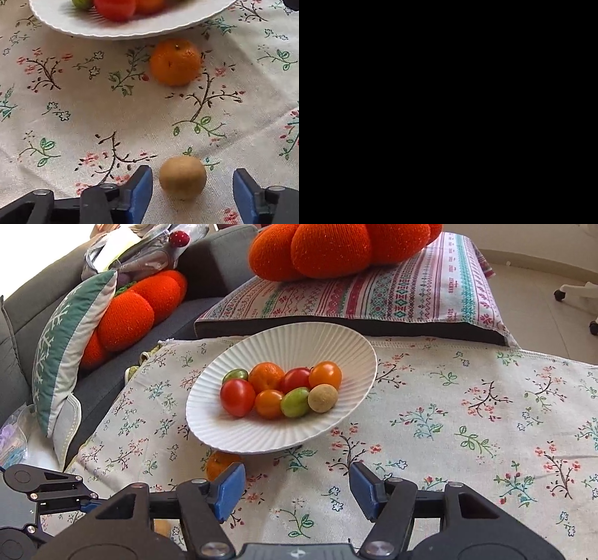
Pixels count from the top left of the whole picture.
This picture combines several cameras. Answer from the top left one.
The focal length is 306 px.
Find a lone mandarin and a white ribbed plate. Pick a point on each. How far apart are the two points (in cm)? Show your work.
Lone mandarin: pixel (175, 62), depth ≈ 21.5 cm
White ribbed plate: pixel (222, 4), depth ≈ 24.2 cm
Gap in the image plane ≈ 6.4 cm
Depth gap = 24.2 - 21.5 = 2.7 cm
Distance = √(gap in the image plane² + depth gap²) = √(6.4² + 2.7²) = 6.9 cm
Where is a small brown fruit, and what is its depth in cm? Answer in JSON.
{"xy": [183, 177], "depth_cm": 15.9}
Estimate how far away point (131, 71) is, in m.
0.241
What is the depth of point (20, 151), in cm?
19.6
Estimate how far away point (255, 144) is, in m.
0.203
